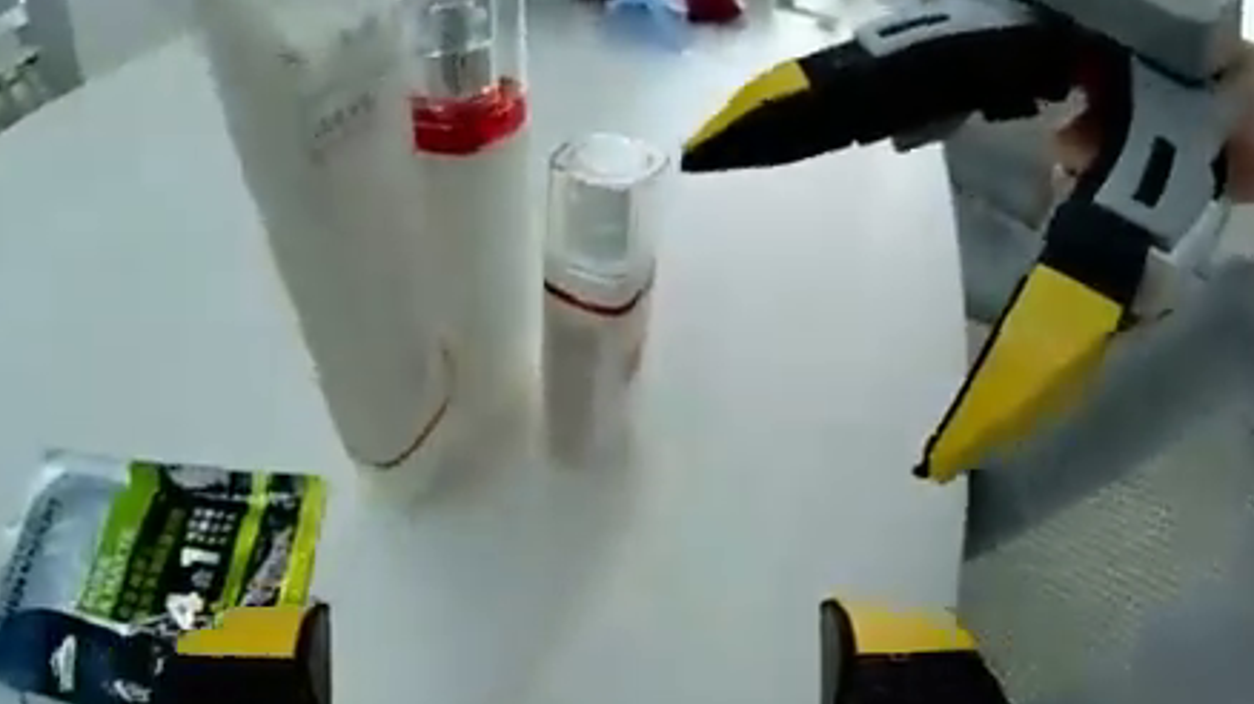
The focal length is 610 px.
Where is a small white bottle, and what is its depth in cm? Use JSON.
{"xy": [602, 176], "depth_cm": 15.1}
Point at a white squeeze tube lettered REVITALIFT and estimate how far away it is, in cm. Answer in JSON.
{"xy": [299, 4], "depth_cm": 9.7}
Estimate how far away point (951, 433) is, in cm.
9.5
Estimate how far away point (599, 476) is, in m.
0.227
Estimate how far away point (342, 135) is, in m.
0.120
